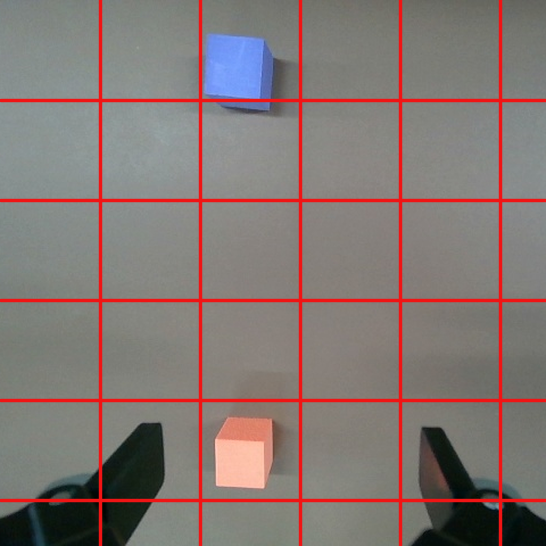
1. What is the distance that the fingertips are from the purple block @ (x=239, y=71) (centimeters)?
40.2
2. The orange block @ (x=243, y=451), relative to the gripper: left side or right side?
left
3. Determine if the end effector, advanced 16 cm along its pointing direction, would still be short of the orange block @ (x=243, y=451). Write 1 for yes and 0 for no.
1
